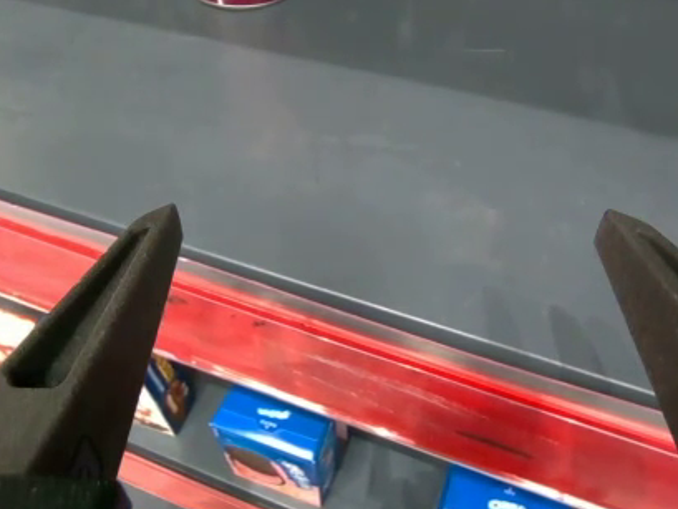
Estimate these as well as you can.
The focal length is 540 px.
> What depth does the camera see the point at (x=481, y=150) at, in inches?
8.9 inches
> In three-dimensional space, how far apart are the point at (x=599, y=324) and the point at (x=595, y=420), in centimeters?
3.1 centimeters
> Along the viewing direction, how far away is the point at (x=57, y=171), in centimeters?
22.0 centimeters
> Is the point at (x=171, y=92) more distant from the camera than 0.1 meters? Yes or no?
Yes
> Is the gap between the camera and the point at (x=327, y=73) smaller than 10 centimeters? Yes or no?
No
